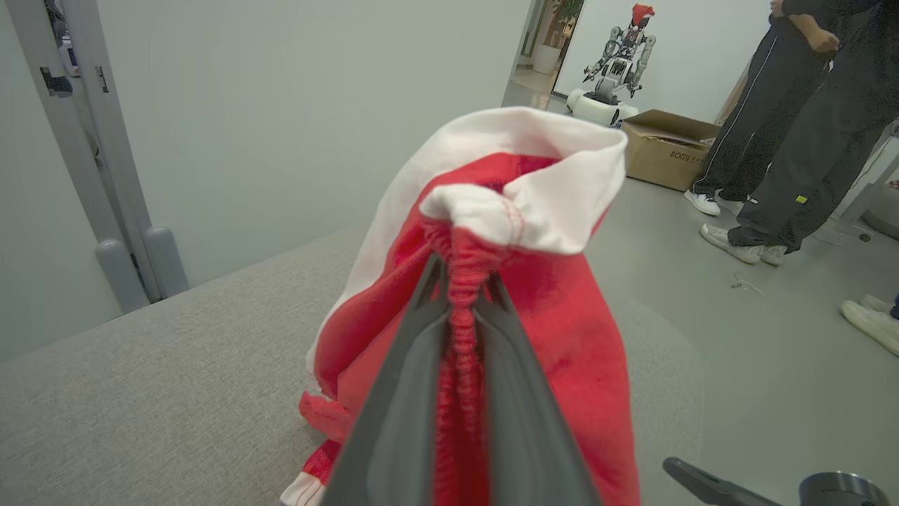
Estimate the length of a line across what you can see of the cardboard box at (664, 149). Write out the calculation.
Physical size ≈ 42.9 cm
Edges: (655, 183), (674, 114)
Size in the image = √((674 - 655)² + (183 - 114)²) = 72 px
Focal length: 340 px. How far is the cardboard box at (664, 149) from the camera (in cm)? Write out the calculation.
Depth = focal length × physical size / size in the image = 340 × 42.9 / 72 = 202.6 cm
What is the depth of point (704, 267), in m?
1.515
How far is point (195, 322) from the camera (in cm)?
31.7
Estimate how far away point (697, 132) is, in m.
2.044
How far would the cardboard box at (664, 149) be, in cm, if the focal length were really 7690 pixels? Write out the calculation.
Depth = focal length × physical size / size in the image = 7690 × 42.9 / 72 = 4582.0 cm
